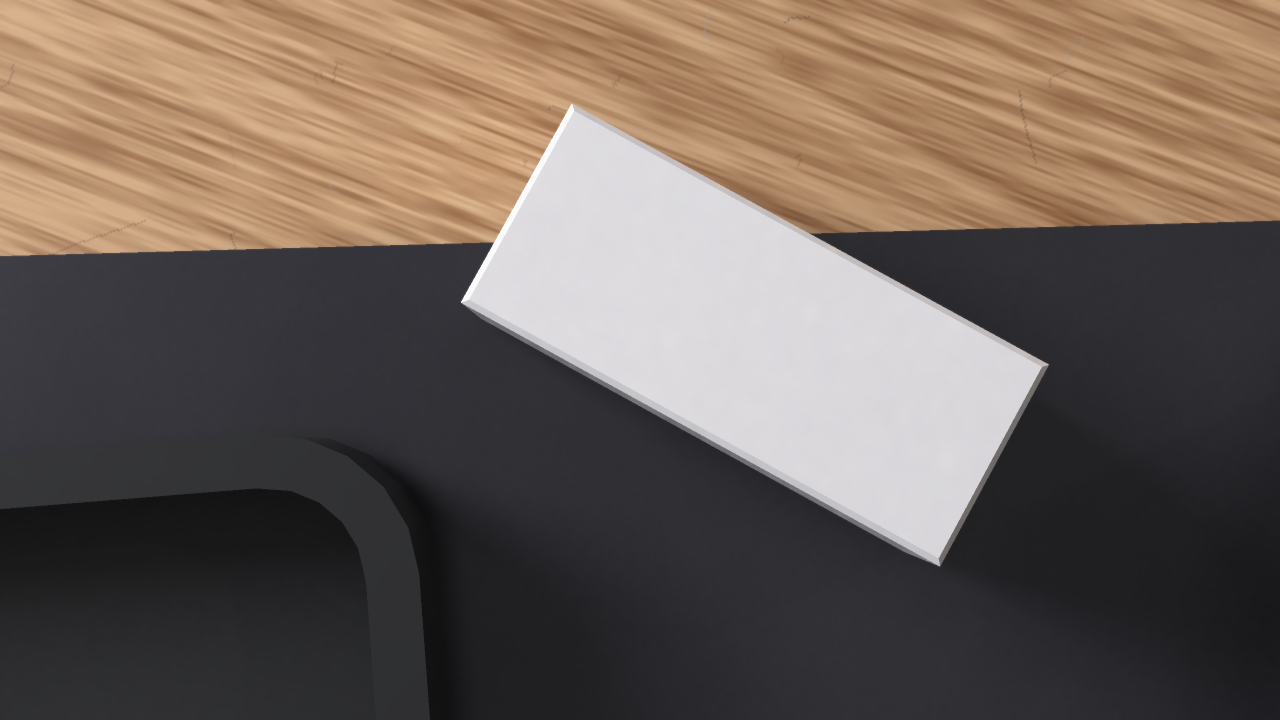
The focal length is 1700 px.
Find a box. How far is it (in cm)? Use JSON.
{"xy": [754, 336], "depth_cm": 21.4}
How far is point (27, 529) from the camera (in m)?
0.240
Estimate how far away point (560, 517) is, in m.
0.243
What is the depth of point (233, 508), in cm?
24.0
